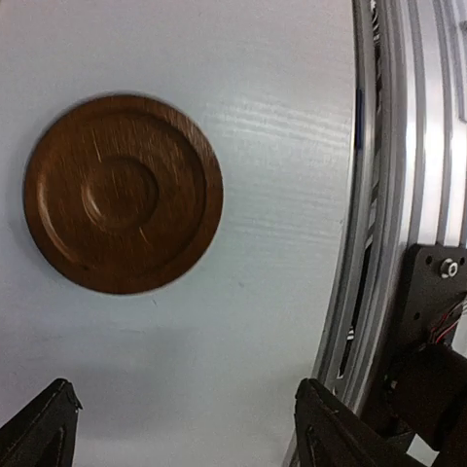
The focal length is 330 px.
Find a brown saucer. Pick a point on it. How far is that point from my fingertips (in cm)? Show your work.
Where the fingertips would meet: pixel (187, 398), depth ≈ 9.3 cm
Brown saucer: pixel (125, 187), depth ≈ 18.5 cm
Ahead = object depth - fingertip depth = 18.5 - 9.3 = 9.2 cm
Right of the fingertips ≈ -3.5 cm
Down from the fingertips ≈ -7.6 cm
Distance = √(ahead² + right² + down²) = √(9.2² + (-3.5)² + (-7.6)²) = 12.4 cm
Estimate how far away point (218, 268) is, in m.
0.199
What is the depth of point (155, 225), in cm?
18.6
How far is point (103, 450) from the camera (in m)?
0.210
